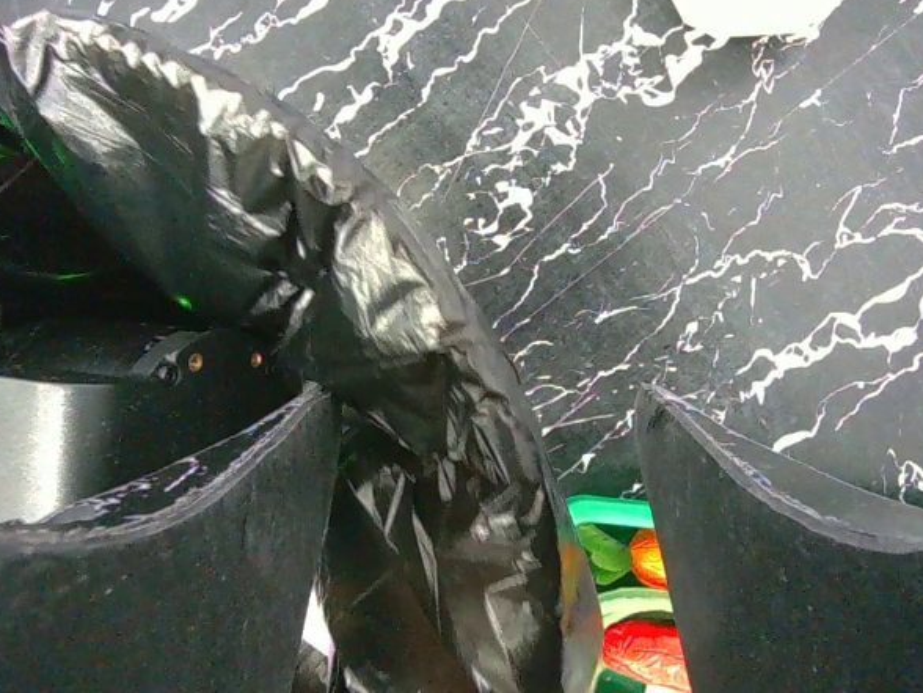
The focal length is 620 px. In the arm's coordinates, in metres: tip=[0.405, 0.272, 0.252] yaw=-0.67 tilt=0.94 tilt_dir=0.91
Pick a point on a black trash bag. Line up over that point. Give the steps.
Black trash bag: at (175, 150)
Where the gripper would land: (498, 380)
Offset right in the image ≈ -0.062 m
Offset up in the image ≈ 0.052 m
Image right, in the arm's axes = (cos(yaw), sin(yaw)) = (cos(-0.67), sin(-0.67)) = (0.784, -0.621)
Image up, in the arm's axes = (-sin(yaw), cos(yaw)) = (0.621, 0.784)
Move = offset right × image right + offset up × image up = -0.062 × (0.784, -0.621) + 0.052 × (0.621, 0.784) = (-0.016, 0.079) m
Target = tip + move = (0.405, 0.272) + (-0.016, 0.079) = (0.389, 0.351) m
Distance to move = √((-0.016)² + 0.079²) = 0.081 m
Lined up before the move (within 0.02 m)? 0.081 ≥ 0.02, so no
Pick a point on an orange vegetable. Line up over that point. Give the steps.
Orange vegetable: at (645, 555)
Where the gripper would land: (498, 380)
Offset right in the image ≈ 0.080 m
Offset up in the image ≈ -0.095 m
Image right, in the arm's axes = (cos(yaw), sin(yaw)) = (cos(-0.67), sin(-0.67)) = (0.784, -0.621)
Image up, in the arm's axes = (-sin(yaw), cos(yaw)) = (0.621, 0.784)
Move = offset right × image right + offset up × image up = 0.080 × (0.784, -0.621) + (-0.095) × (0.621, 0.784) = (0.004, -0.124) m
Target = tip + move = (0.405, 0.272) + (0.004, -0.124) = (0.409, 0.148) m
Distance to move = √(0.004² + (-0.124)²) = 0.124 m
Lined up before the move (within 0.02 m)? 0.124 ≥ 0.02, so no
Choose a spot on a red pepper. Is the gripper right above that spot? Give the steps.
Red pepper: at (642, 652)
Where the gripper would land: (498, 380)
Offset right in the image ≈ 0.078 m
Offset up in the image ≈ -0.147 m
Image right, in the arm's axes = (cos(yaw), sin(yaw)) = (cos(-0.67), sin(-0.67)) = (0.784, -0.621)
Image up, in the arm's axes = (-sin(yaw), cos(yaw)) = (0.621, 0.784)
Move = offset right × image right + offset up × image up = 0.078 × (0.784, -0.621) + (-0.147) × (0.621, 0.784) = (-0.030, -0.164) m
Target = tip + move = (0.405, 0.272) + (-0.030, -0.164) = (0.375, 0.108) m
Distance to move = √((-0.030)² + (-0.164)²) = 0.167 m
Lined up (within 0.02 m)? 0.167 ≥ 0.02, so no
